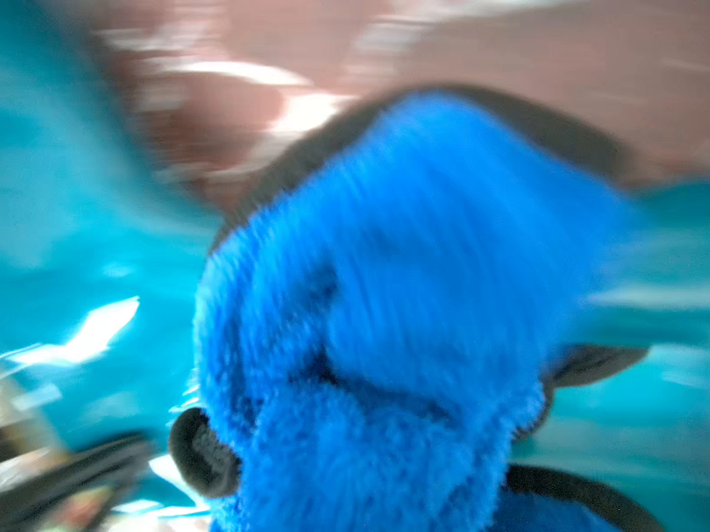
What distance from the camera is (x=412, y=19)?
0.102 metres

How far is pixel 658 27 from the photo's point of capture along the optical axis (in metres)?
0.091

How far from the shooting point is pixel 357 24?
10.5 cm

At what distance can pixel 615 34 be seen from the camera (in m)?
0.093

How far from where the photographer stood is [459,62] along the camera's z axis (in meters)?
0.103

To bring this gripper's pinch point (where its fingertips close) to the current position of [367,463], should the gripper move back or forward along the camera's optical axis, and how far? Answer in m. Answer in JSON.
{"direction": "back", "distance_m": 0.041}

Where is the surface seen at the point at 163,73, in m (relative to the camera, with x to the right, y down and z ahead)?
(-0.086, -0.080, 0.125)

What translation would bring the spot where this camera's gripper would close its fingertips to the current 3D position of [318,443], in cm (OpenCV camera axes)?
(0.1, -1.9, -4.1)

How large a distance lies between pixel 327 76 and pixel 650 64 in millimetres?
98

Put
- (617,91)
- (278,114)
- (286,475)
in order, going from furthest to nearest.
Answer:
(278,114) → (617,91) → (286,475)

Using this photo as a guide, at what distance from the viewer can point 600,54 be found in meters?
0.095

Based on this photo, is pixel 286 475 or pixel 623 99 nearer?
pixel 286 475

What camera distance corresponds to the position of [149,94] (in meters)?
0.129

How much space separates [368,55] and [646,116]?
0.288 ft

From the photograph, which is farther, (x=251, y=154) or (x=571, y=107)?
(x=251, y=154)

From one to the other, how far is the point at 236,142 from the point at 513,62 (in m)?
0.107

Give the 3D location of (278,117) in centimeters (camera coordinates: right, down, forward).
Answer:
(-3.2, -5.7, 12.0)

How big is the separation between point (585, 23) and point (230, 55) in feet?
0.399

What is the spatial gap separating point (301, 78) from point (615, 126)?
4.16 inches

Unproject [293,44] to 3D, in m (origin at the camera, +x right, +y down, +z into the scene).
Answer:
(-0.024, -0.079, 0.111)

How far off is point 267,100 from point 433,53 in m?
0.065

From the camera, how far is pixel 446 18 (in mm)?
100

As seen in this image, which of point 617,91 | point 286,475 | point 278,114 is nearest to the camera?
point 286,475

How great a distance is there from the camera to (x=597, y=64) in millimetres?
96

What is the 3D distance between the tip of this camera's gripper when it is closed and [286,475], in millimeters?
44

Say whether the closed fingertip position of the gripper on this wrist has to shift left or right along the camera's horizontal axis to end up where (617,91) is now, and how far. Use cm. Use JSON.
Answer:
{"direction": "right", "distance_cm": 8.7}

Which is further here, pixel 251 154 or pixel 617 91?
pixel 251 154
